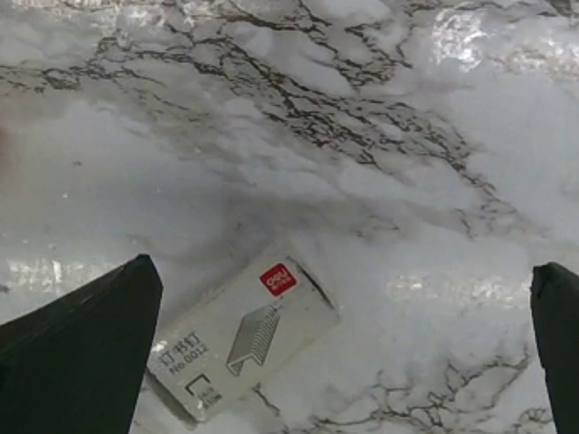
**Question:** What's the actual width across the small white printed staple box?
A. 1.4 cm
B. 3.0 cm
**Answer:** B.

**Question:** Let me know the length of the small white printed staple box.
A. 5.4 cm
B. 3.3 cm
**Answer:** A.

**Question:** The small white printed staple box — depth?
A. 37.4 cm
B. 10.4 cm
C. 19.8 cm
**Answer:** C.

